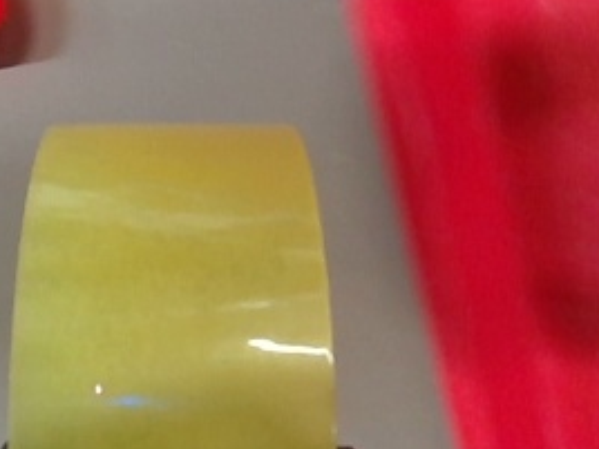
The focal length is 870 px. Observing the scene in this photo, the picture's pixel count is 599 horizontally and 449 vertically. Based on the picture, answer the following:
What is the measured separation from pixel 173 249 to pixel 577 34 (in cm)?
17.8

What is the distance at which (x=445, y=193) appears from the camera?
0.293 m

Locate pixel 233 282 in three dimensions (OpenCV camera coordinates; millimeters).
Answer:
(-10, 9, 131)

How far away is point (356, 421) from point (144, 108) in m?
0.179

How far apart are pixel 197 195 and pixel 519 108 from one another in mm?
174

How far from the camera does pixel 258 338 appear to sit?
12.9cm

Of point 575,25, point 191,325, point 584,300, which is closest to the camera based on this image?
point 191,325

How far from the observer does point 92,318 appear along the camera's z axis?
0.418 ft

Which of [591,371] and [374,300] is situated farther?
[374,300]

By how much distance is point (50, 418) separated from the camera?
124 mm

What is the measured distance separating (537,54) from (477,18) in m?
0.023

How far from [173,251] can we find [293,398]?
1.13 inches

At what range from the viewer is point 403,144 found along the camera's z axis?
28.5 cm

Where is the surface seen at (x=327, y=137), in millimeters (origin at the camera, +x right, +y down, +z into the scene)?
(11, -35, 348)

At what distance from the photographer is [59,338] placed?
0.126m

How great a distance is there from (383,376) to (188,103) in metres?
0.149

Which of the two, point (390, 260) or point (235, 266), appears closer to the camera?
point (235, 266)

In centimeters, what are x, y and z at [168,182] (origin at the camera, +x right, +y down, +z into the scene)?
(-2.2, -0.7, 14.3)

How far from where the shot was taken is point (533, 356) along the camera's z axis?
32.4 cm

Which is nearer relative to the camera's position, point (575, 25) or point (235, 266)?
point (235, 266)

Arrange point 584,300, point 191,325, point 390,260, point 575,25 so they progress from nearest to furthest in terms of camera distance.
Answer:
1. point 191,325
2. point 575,25
3. point 584,300
4. point 390,260

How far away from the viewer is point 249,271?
0.133 meters

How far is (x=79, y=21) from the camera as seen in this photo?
16.40 inches
